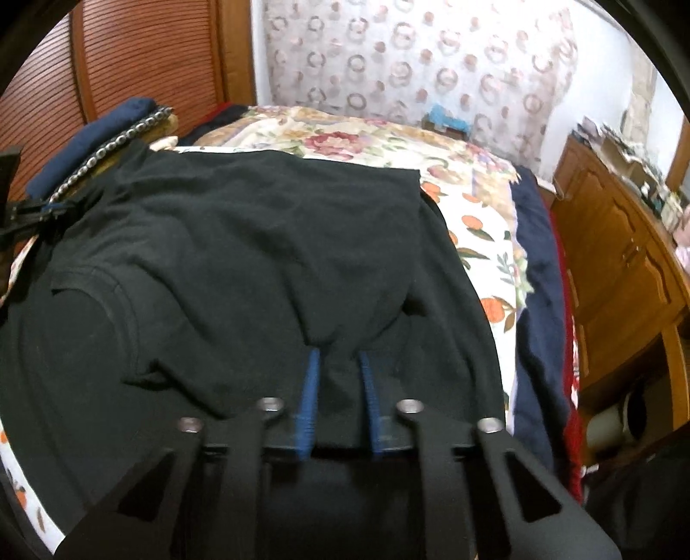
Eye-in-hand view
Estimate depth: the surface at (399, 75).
1366 millimetres
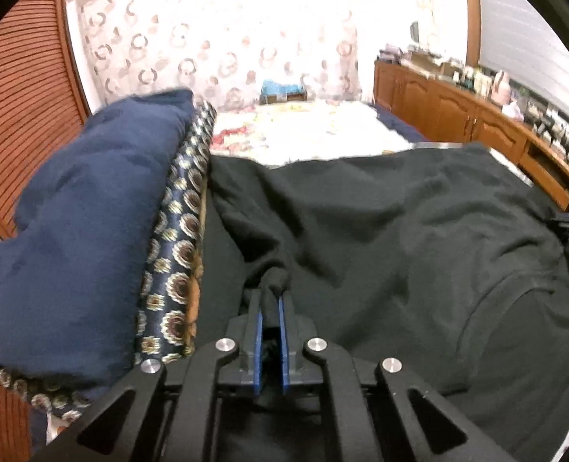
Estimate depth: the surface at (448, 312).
134 millimetres
